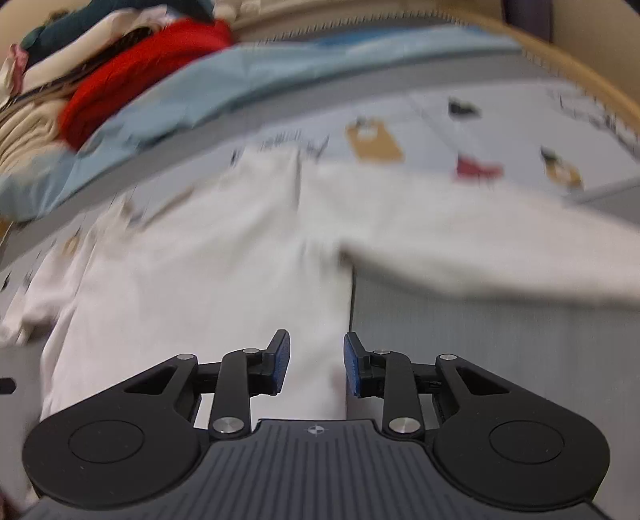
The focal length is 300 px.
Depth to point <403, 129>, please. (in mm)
391

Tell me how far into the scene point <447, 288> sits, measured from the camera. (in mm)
245

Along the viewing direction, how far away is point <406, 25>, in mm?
753

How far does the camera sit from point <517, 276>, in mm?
221

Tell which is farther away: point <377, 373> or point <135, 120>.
point <135, 120>

